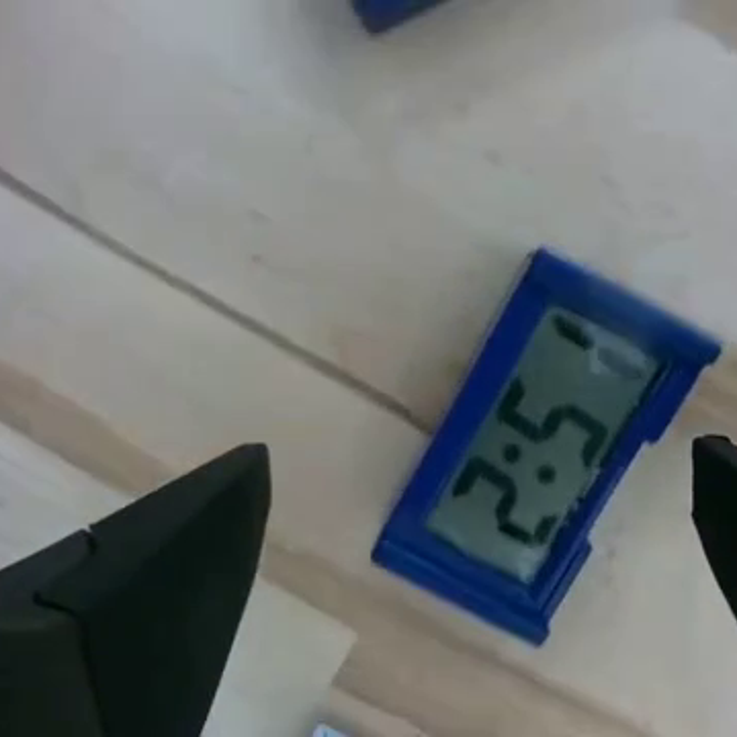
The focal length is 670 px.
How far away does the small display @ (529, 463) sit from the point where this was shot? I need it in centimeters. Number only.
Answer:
12.3
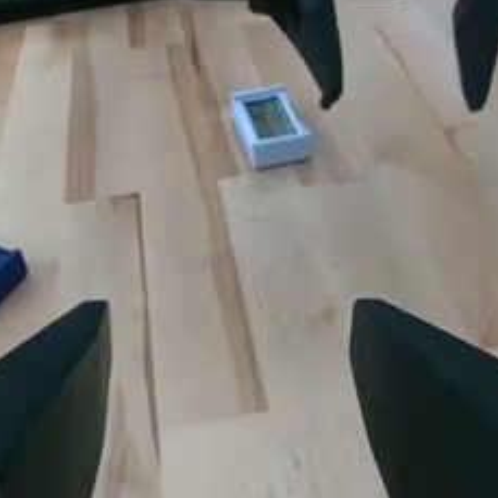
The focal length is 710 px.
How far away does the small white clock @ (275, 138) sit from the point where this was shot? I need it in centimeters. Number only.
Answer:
39.9
